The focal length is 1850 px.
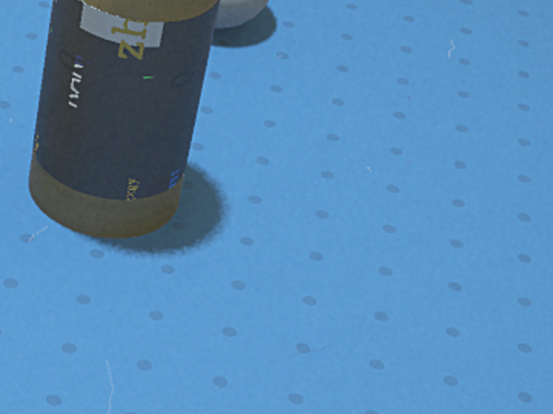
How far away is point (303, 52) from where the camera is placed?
0.655 meters

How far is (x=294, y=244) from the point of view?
0.568m

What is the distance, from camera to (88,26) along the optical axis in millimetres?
511

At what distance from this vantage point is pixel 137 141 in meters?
0.532

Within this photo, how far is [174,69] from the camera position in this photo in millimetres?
521

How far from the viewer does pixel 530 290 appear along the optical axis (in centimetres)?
57.3

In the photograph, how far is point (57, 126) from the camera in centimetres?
53.6

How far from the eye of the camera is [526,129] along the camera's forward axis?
64.3 centimetres
